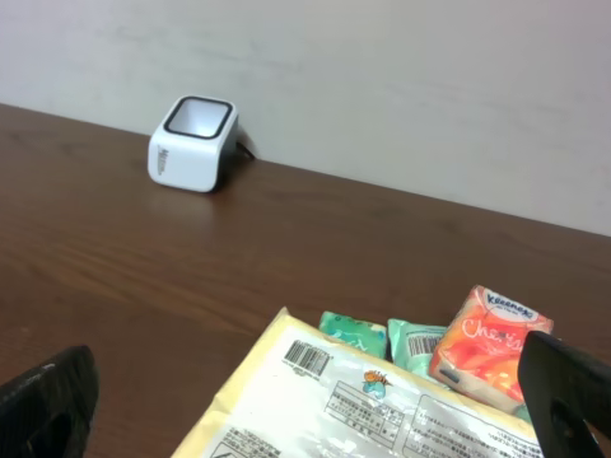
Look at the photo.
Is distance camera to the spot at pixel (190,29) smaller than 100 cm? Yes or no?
yes
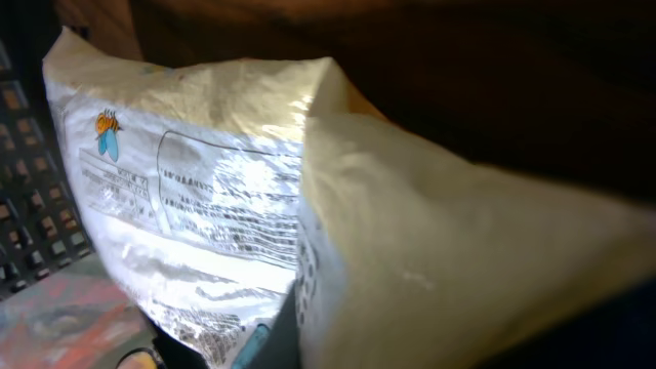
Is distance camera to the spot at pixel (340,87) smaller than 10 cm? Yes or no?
yes
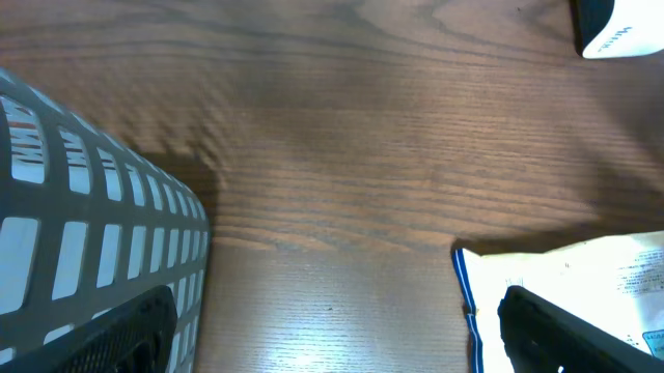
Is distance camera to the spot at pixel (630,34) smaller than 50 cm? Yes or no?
yes
